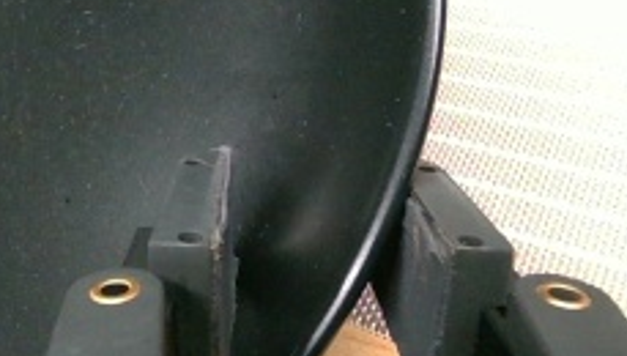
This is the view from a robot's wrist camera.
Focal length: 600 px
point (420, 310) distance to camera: 3.1 in.
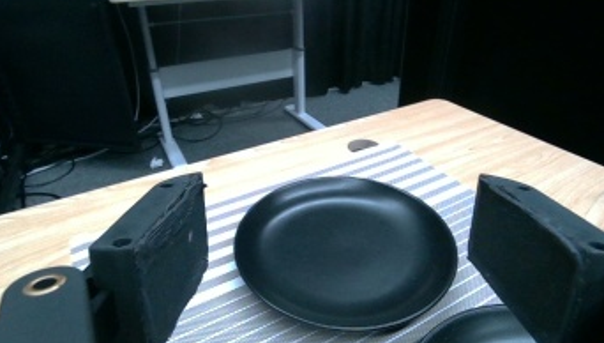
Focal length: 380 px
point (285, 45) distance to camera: 83.5 in.
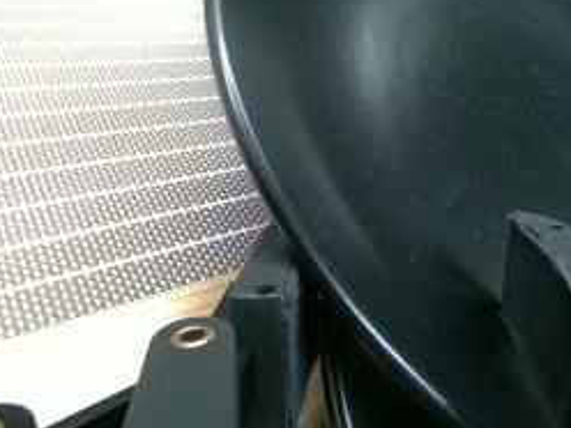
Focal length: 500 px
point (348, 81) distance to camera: 4.6 in.
